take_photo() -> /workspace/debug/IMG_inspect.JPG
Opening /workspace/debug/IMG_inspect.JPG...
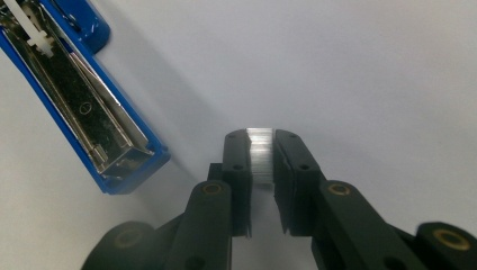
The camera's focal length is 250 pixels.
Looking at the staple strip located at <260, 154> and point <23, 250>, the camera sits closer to the staple strip located at <260, 154>.
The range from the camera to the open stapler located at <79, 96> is 8.9 centimeters.
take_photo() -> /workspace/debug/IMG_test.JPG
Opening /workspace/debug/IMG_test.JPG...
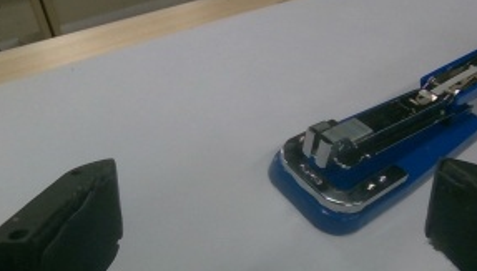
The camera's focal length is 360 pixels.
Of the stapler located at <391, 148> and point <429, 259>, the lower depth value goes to point <429, 259>.
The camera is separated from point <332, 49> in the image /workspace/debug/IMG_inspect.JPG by 12.4 centimeters.
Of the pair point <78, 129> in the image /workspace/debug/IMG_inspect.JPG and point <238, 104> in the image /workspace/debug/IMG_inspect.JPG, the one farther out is point <238, 104> in the image /workspace/debug/IMG_inspect.JPG.
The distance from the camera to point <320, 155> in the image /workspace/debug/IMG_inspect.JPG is 11.4 centimeters.
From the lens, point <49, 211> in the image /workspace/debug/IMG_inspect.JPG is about 11.8 centimeters away.
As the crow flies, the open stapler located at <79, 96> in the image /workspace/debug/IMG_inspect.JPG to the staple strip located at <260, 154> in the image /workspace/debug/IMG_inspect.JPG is 7.1 centimeters.
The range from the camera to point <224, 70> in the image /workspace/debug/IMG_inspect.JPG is 12.6 centimeters.
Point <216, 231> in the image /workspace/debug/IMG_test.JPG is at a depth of 16.7 centimeters.
